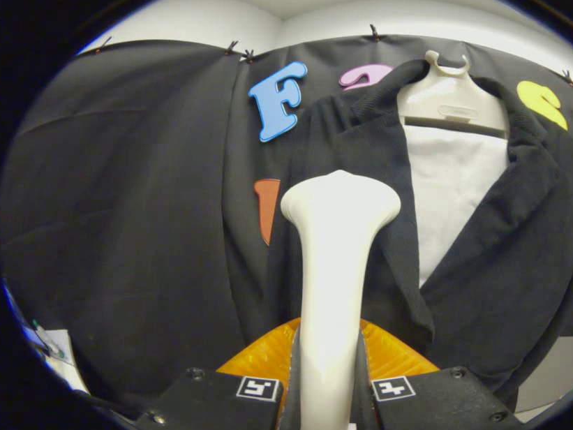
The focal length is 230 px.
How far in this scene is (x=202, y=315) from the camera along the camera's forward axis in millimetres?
807

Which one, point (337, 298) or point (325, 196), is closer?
point (337, 298)

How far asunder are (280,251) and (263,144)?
0.596 meters

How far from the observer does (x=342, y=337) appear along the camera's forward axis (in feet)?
0.317

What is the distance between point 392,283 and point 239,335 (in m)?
1.015

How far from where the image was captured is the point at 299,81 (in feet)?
2.217

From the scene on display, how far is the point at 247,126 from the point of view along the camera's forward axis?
801mm

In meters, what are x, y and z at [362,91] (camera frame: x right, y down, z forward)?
(0.085, -0.182, 0.231)

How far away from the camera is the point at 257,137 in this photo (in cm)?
80.1

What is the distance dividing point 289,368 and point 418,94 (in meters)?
0.312

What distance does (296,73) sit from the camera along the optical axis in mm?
657

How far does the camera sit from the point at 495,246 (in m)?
0.134

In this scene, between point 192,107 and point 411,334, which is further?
point 192,107

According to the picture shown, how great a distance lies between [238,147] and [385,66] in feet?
2.025

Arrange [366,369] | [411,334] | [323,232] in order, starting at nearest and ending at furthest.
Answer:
[366,369], [323,232], [411,334]

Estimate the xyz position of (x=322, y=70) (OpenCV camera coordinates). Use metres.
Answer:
(0.089, -0.600, 0.636)

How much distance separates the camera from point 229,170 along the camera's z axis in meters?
0.820

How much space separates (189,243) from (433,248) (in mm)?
762

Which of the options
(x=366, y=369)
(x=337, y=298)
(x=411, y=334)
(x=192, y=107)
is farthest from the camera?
(x=192, y=107)

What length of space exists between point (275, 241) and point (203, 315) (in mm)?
730

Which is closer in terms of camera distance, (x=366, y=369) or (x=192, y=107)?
(x=366, y=369)

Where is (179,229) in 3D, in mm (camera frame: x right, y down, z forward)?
(-378, 49, 723)

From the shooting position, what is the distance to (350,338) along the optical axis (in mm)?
97
